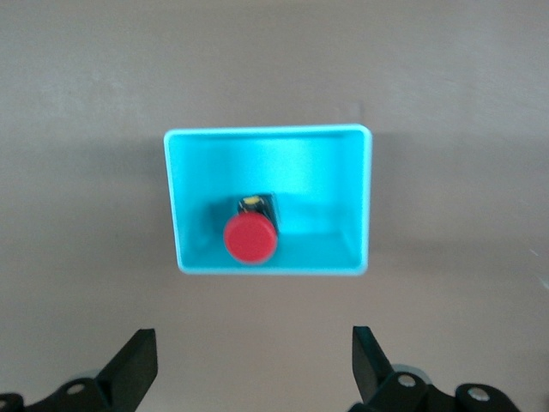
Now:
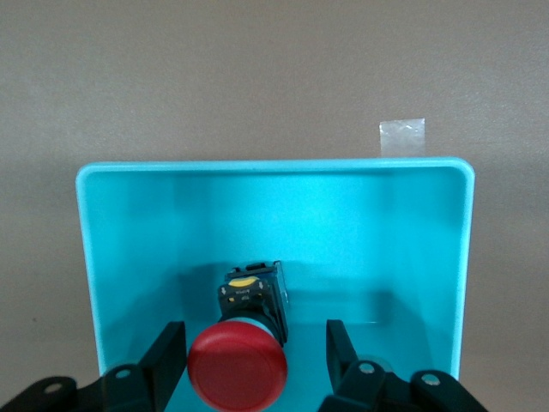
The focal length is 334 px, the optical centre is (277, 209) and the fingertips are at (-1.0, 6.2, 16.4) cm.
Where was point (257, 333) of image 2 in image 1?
[260, 218]
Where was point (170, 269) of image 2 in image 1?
[205, 199]
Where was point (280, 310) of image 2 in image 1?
[274, 216]
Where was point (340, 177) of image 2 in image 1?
[309, 139]
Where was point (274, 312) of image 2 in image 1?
[270, 215]
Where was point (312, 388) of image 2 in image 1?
[293, 259]
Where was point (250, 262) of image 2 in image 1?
[255, 194]
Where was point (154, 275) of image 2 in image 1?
[198, 199]
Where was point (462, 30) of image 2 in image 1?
[386, 44]
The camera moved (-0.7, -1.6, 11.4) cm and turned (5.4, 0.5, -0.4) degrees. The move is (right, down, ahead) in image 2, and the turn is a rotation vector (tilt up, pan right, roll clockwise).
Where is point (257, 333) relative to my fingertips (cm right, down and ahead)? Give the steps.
Same point in image 1: (260, 218)
Lens distortion: small
Corrected for the turn = (260, 218) rotated by (-5.4, -0.5, 0.4) degrees = (257, 250)
Shift in y = 250 - 333 = -83 px
Pixels from centre = 250 - 209 = 41 px
Depth = (focal length · move down - pixels from centre · move ahead) / shift = (334 · (-1.6) - 41 · 11.4) / (-83) = (-534.4 - 467.4) / (-83) = -1001.8 / (-83) = 12.1 cm
Right of the camera = (x - centre x) · depth / focal length = (257 - 277) · 12.1 / 334 = -0.7 cm
Down from the camera = (y - centre y) · depth / focal length = (333 - 209) · 12.1 / 334 = 4.5 cm
From the fingertips = (right, down, depth) - fingertips = (-0.7, 4.5, 12.1) - (-1.0, 6.2, 16.4) = (0.3, -1.7, -4.3) cm
Between the fingers? no
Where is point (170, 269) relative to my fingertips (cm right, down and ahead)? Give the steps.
Same point in image 1: (205, 199)
Lens distortion: small
Corrected for the turn = (205, 199) rotated by (-5.4, -0.5, 0.4) degrees = (202, 230)
Shift in y = 230 - 269 = -39 px
Pixels from centre = 230 - 209 = 21 px
Depth = (focal length · move down - pixels from centre · move ahead) / shift = (334 · (-1.6) - 21 · 11.4) / (-39) = (-534.4 - 239.4) / (-39) = -773.8 / (-39) = 19.8 cm
Right of the camera = (x - centre x) · depth / focal length = (170 - 277) · 19.8 / 334 = -6.3 cm
Down from the camera = (y - centre y) · depth / focal length = (269 - 209) · 19.8 / 334 = 3.6 cm
From the fingertips = (right, down, depth) - fingertips = (-6.3, 3.6, 19.8) - (-1.0, 6.2, 16.4) = (-5.3, -2.6, 3.4) cm
Between the fingers? no
